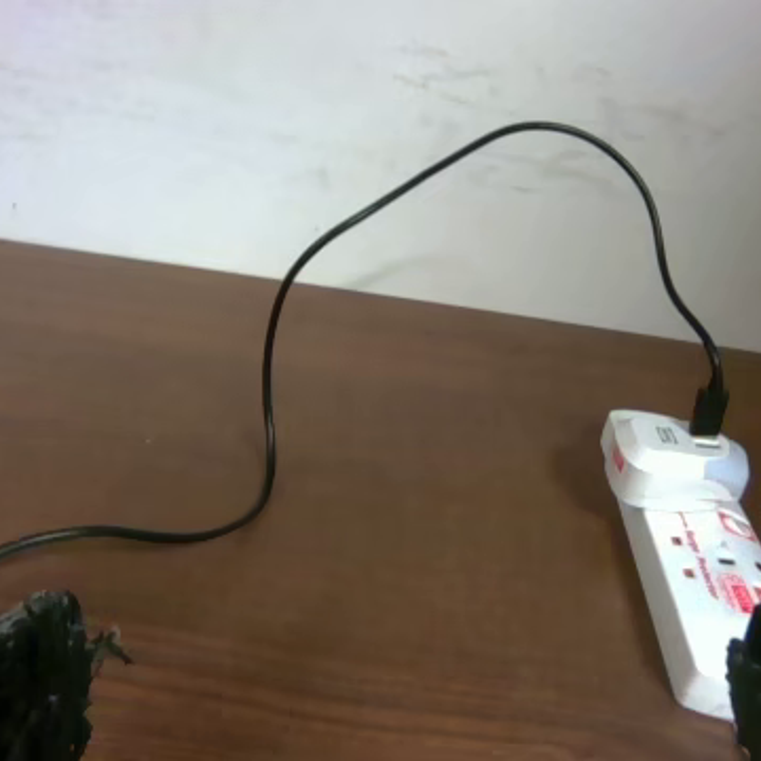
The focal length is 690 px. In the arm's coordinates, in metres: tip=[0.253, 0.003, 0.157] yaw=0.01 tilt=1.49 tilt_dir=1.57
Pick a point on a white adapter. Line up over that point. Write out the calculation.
White adapter: at (660, 457)
Where the gripper would land: below the image
Offset right in the image ≈ 0.141 m
Offset up in the image ≈ 0.226 m
Image right, in the arm's axes = (cos(yaw), sin(yaw)) = (cos(0.01), sin(0.01)) = (1.000, 0.010)
Image up, in the arm's axes = (-sin(yaw), cos(yaw)) = (-0.010, 1.000)
Move = offset right * image right + offset up * image up = 0.141 * (1.000, 0.010) + 0.226 * (-0.010, 1.000) = (0.139, 0.227) m
Target = tip + move = (0.253, 0.003) + (0.139, 0.227) = (0.392, 0.230) m
Distance to move = sqrt(0.139^2 + 0.227^2) = 0.266 m
Lined up before the move (within 0.02 m)? 0.266 >= 0.02, so no
